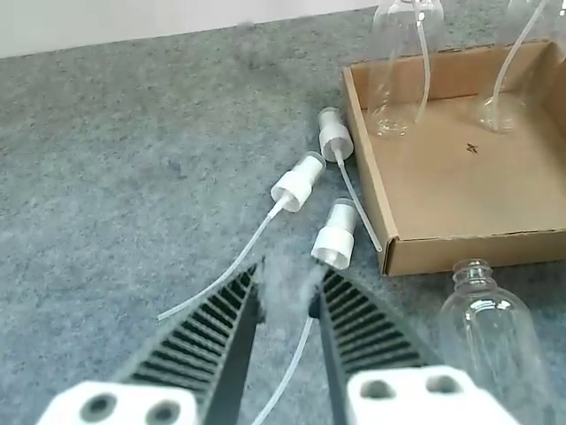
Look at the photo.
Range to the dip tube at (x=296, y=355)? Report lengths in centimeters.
I'd estimate 21.6 centimeters.
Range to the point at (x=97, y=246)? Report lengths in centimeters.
I'd estimate 27.2 centimeters.
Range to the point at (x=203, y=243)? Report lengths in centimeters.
I'd estimate 26.5 centimeters.
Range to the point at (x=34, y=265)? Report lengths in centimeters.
I'd estimate 26.8 centimeters.
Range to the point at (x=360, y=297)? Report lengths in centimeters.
I'd estimate 11.0 centimeters.
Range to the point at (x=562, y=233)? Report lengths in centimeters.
I'd estimate 20.2 centimeters.
